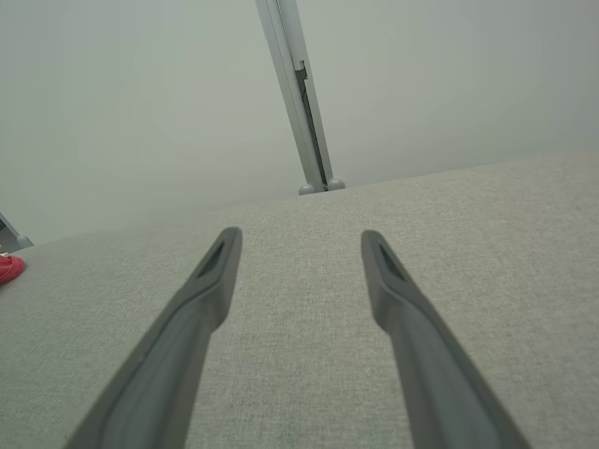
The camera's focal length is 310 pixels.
Q1. How far is the surface at (x=56, y=181) from where the picture was taken? In m, please. Round it. Just the number.
A1. 0.83

Q2. Is the surface at (x=214, y=59) at a shallower depth than the surface at (x=496, y=264)?
A2. no

Q3. For this image, determine the depth of the surface at (x=576, y=193). In m, please. Round it. Just the number.
A3. 0.28

Q4. depth of the surface at (x=381, y=308)
In m, please. Round it. Just the number.
A4. 0.08

Q5. Which is farther from the spot the photo was taken from, the surface at (x=148, y=251) or the surface at (x=347, y=77)?
A5. surface at (x=347, y=77)

Q6. How far is the surface at (x=381, y=308) away from the surface at (x=148, y=251)? In m, please. Round it. Just the number.
A6. 0.38

